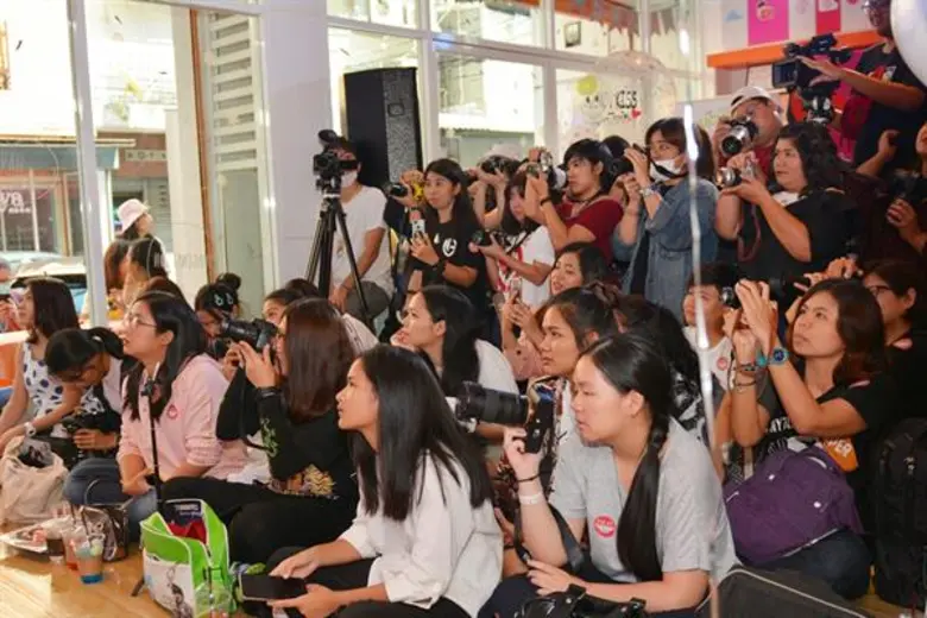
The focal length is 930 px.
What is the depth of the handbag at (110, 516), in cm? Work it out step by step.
Endpoints: (87, 484), (128, 552)
Actual span ≈ 27.5 cm
Span in pixels = √((128 - 87)² + (552 - 484)²) = 79 px
Distance from the camera = focal length × actual span / span in pixels = 930 × 27.5 / 79 = 323.7 cm
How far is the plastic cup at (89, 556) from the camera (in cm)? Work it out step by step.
Endpoints: (84, 531), (84, 583)
Actual span ≈ 17.1 cm
Span in pixels = 583 - 531 = 52 px
Distance from the camera = focal length × actual span / span in pixels = 930 × 17.1 / 52 = 305.8 cm
